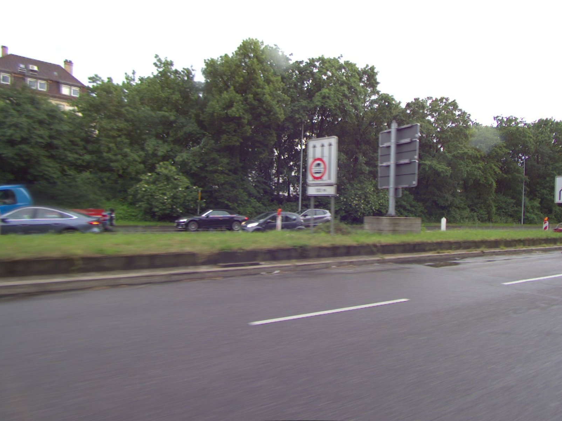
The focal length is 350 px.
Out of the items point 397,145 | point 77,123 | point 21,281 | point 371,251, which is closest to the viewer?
point 21,281

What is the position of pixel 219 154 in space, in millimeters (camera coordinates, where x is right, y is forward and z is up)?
(-5220, 30277, 4593)

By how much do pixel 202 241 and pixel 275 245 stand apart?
2.19 m

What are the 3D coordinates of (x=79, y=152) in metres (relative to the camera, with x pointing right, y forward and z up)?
(-16.70, 30.15, 4.61)

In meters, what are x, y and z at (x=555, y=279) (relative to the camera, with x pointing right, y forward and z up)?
(6.43, 7.66, -1.56)

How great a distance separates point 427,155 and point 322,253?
33411 mm

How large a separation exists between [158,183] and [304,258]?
2066 cm

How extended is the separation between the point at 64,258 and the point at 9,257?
0.89m

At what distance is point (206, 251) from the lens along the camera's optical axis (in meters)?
8.78

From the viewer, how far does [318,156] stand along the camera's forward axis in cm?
1229

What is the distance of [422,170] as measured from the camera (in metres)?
39.1

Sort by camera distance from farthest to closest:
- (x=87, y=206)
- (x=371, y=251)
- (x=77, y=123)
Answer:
(x=77, y=123)
(x=87, y=206)
(x=371, y=251)

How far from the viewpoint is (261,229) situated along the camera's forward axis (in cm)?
1446

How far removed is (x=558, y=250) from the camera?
13862mm

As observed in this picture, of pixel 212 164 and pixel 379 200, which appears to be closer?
pixel 212 164

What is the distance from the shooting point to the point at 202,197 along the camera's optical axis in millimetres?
30548

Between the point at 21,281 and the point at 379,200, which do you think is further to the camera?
the point at 379,200

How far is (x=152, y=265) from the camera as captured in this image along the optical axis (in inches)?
318

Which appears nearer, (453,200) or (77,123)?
(77,123)

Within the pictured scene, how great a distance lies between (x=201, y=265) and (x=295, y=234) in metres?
4.12

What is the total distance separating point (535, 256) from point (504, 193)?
1911 inches

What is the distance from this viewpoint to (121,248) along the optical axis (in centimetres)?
844

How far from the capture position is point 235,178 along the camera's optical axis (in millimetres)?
31045
